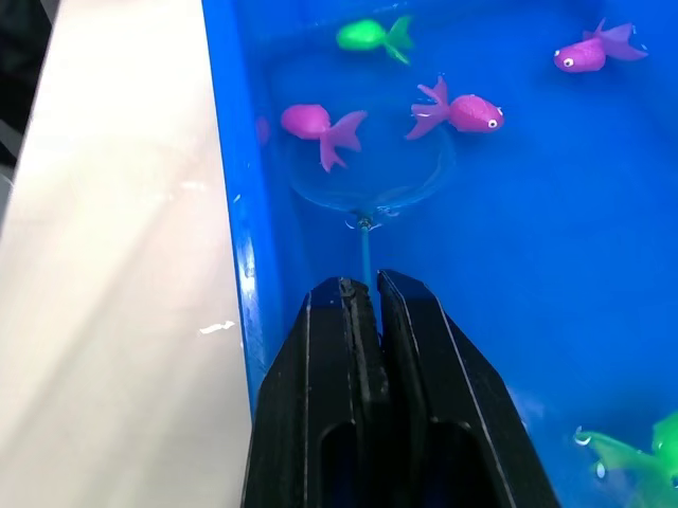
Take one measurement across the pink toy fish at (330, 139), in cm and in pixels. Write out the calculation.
Real size ≈ 3.0 cm
Edges: (292, 134), (359, 143)
Size in the image = √((359 − 292)² + (143 − 134)²) = 68 px
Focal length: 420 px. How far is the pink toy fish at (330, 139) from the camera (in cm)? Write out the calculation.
Distance = focal length × real size / size in the image = 420 × 3.0 / 68 = 18.5 cm
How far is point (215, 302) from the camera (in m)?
0.186
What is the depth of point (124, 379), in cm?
17.7
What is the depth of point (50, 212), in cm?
22.2
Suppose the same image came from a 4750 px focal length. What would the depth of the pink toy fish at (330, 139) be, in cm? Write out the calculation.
Distance = focal length × real size / size in the image = 4750 × 3.0 / 68 = 209.6 cm
